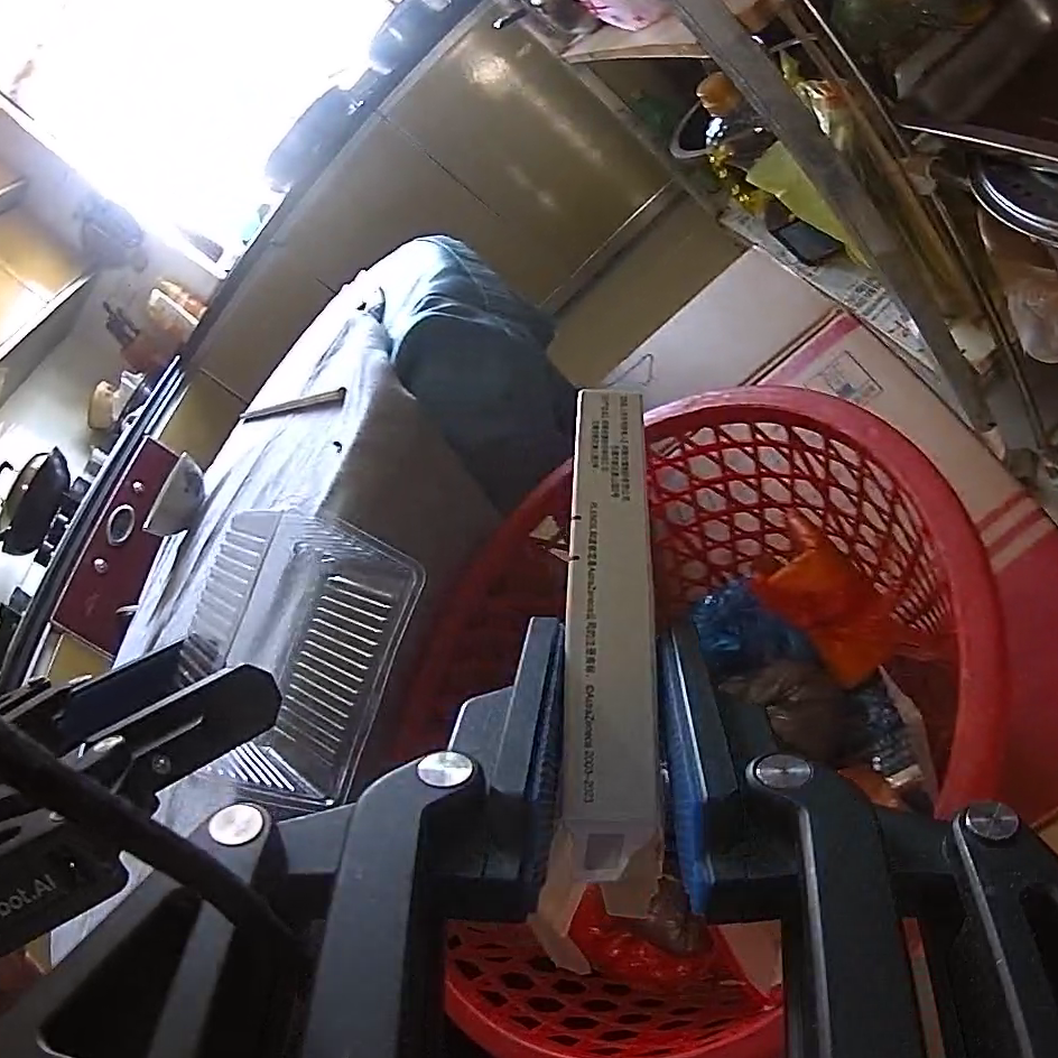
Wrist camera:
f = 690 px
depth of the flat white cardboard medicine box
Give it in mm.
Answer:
119 mm
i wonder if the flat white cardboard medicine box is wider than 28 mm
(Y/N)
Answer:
N
